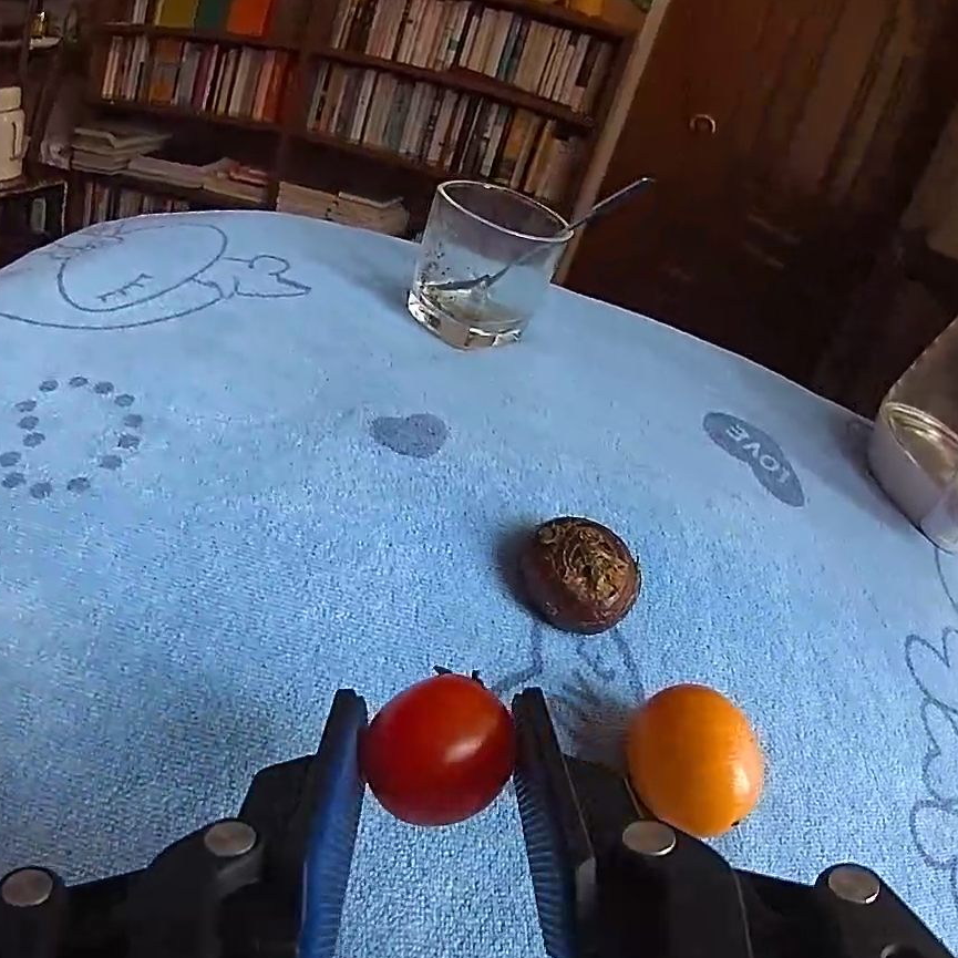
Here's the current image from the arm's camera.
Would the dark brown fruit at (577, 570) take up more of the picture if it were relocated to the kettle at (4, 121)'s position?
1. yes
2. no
2
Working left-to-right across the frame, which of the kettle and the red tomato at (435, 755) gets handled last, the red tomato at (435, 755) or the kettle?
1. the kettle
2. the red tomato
2
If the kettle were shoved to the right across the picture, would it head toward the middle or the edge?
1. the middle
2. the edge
1
